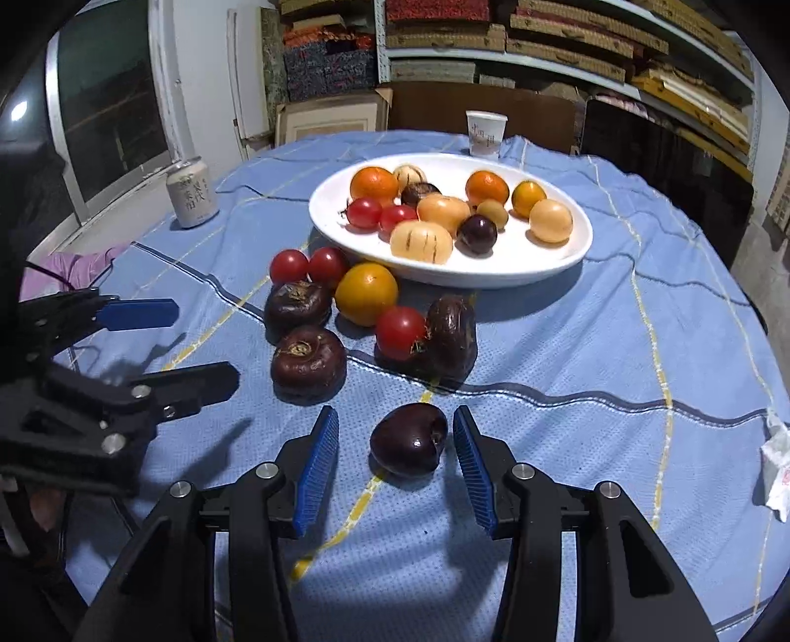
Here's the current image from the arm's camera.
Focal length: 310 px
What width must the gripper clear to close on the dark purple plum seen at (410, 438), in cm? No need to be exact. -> Around 3 centimetres across.
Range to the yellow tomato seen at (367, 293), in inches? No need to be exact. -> About 7 inches.
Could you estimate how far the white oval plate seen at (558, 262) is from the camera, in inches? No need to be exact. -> I'd estimate 7 inches.
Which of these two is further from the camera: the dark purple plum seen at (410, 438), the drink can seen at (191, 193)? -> The drink can.
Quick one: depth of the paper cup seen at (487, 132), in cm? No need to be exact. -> Close to 42 centimetres.
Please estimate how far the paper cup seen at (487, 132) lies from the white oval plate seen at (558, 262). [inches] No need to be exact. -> They're about 15 inches apart.
